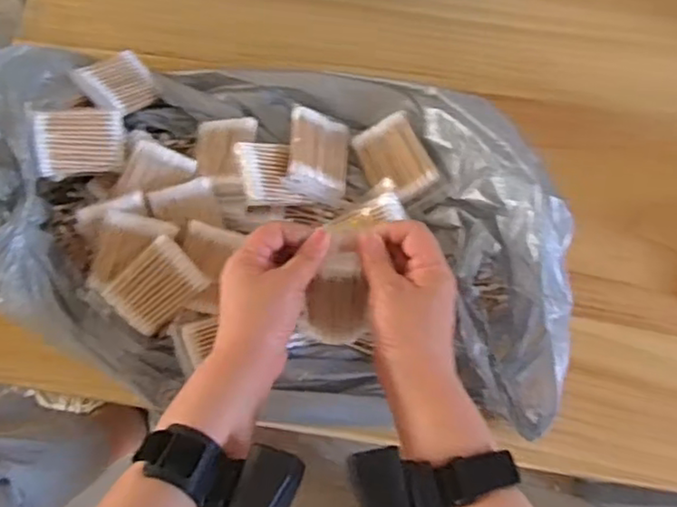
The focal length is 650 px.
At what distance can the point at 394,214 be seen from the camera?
0.55 metres

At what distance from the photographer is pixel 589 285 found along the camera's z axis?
0.65 meters

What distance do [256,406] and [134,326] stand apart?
157mm

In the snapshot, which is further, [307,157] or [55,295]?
[307,157]

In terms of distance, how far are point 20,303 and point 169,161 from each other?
16.8cm

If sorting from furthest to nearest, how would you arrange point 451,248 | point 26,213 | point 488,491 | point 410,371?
point 451,248
point 26,213
point 410,371
point 488,491

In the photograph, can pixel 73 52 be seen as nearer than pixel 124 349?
No

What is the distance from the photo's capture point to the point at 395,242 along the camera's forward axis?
1.593 feet

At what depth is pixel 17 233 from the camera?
1.626 feet

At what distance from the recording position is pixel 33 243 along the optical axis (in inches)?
19.91

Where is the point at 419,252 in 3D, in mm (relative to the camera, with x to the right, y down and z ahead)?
(59, -1, 484)

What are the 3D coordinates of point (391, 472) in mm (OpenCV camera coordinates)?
(32, 135, 402)

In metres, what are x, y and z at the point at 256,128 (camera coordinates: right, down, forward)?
(-0.075, -0.116, 0.596)

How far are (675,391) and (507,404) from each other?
0.21m

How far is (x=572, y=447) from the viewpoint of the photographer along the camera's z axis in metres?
0.63

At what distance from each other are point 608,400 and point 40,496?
577mm

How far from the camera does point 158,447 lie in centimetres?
39.5

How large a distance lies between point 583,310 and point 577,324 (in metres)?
0.01

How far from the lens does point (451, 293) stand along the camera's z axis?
0.47 m

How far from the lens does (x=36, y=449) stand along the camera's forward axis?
716 millimetres

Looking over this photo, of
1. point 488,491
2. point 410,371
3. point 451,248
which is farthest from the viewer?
point 451,248

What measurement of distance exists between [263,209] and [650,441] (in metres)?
0.42
